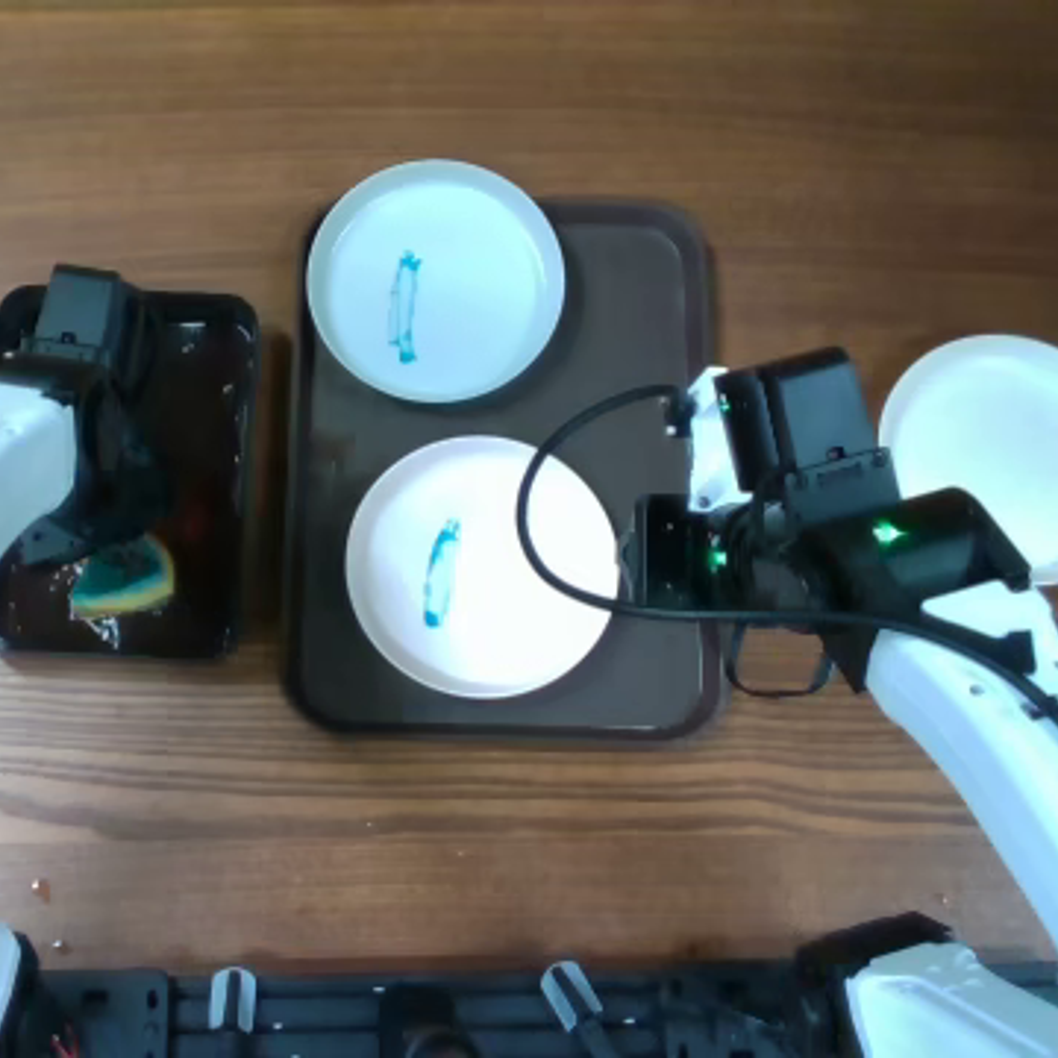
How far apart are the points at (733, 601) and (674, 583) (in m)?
0.04
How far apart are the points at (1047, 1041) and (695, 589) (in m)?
0.27
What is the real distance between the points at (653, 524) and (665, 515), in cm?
0.8
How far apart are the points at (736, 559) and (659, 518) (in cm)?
5.5
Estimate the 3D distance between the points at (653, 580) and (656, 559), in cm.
1.1
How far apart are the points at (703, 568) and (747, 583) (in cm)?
3.3
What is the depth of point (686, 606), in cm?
71.8
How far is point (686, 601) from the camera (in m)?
0.72
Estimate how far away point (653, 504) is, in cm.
71.4
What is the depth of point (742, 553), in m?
0.67
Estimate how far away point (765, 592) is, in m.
0.66
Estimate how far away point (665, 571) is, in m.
0.71
